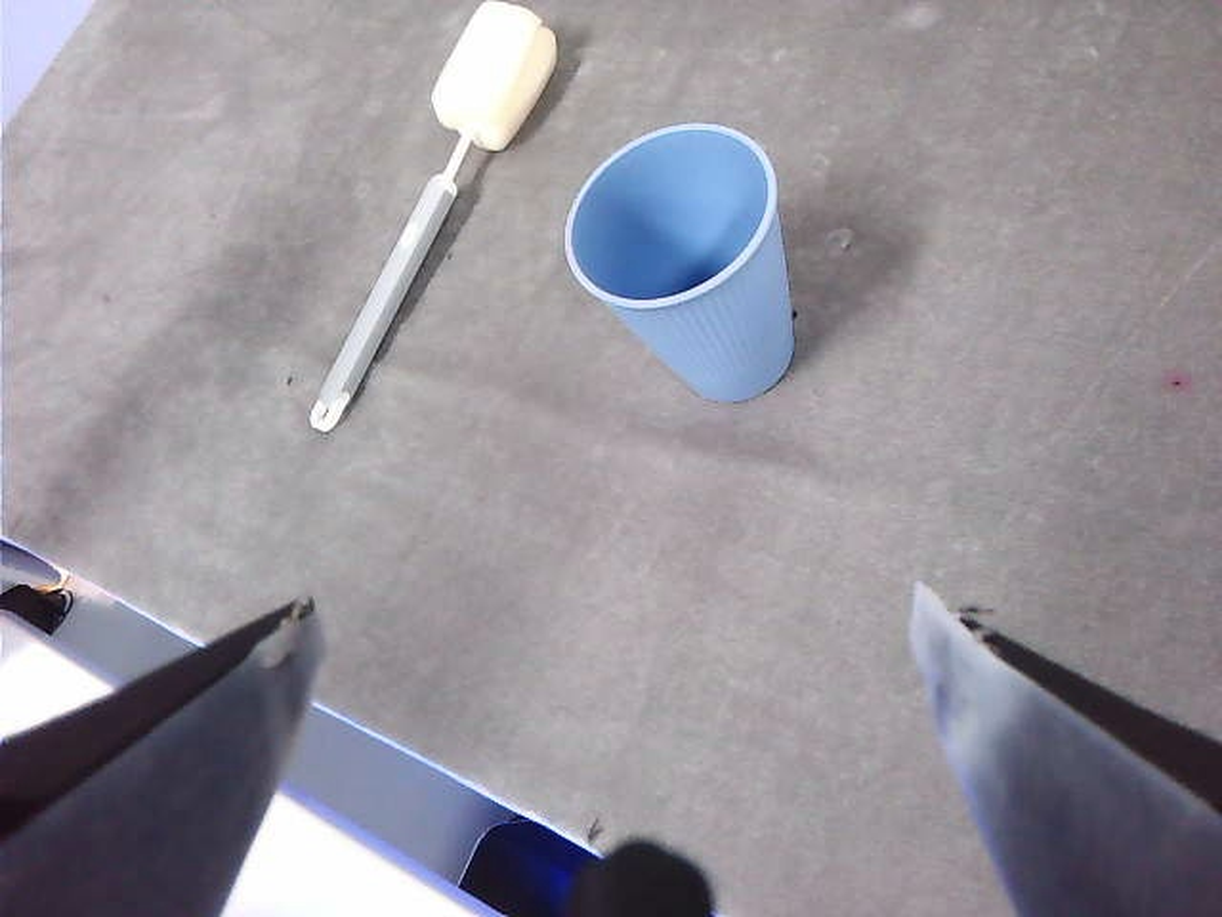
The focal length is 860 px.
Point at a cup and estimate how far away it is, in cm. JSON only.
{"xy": [688, 260], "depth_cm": 40.0}
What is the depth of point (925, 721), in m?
0.324
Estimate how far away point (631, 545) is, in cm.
39.4
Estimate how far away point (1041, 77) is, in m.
0.414
